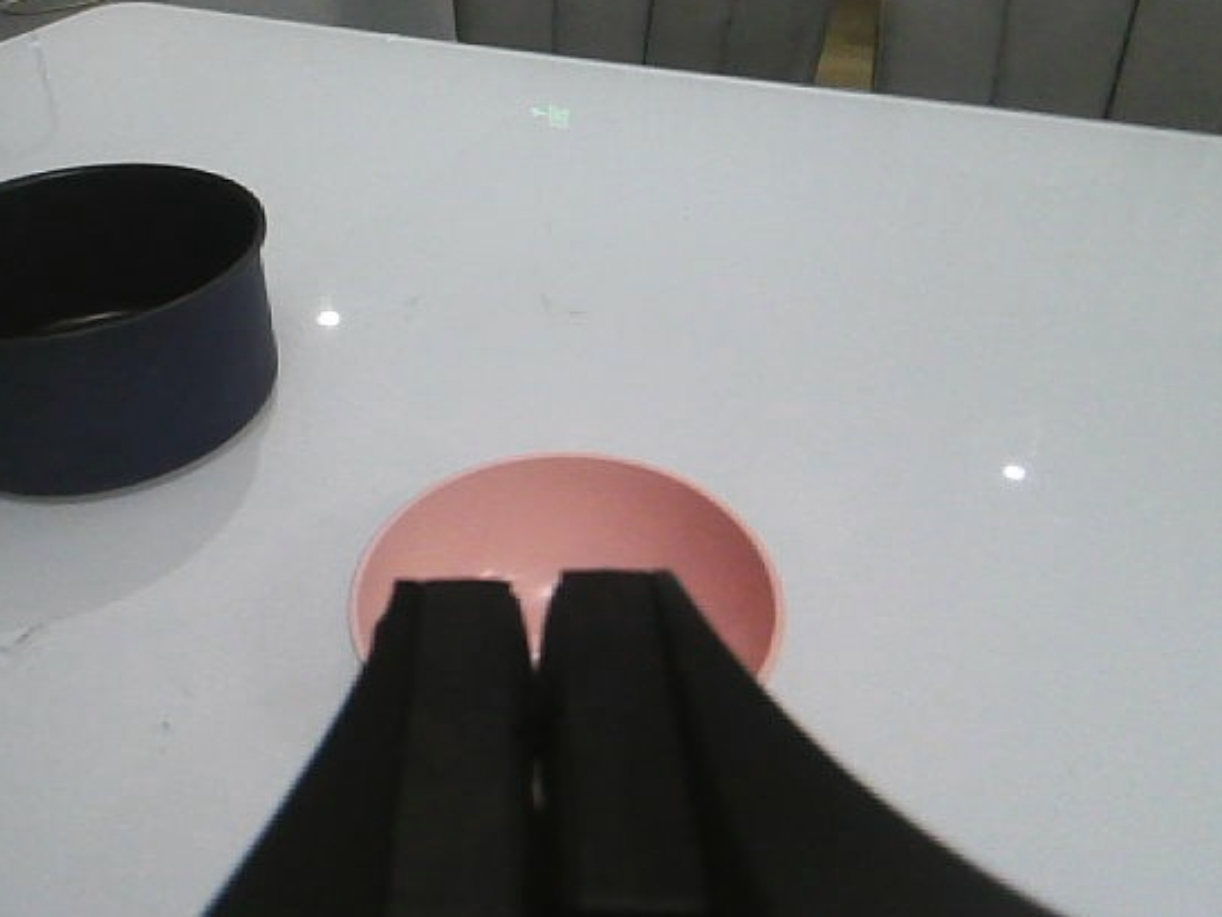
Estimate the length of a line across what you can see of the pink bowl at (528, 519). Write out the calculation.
True size ≈ 13.0 cm
Opposite edges: (369, 550), (772, 570)
Size in the image = √((772 − 369)² + (570 − 550)²) = 403 px
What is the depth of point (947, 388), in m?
0.53
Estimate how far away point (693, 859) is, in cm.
7.8
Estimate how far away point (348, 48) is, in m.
1.00
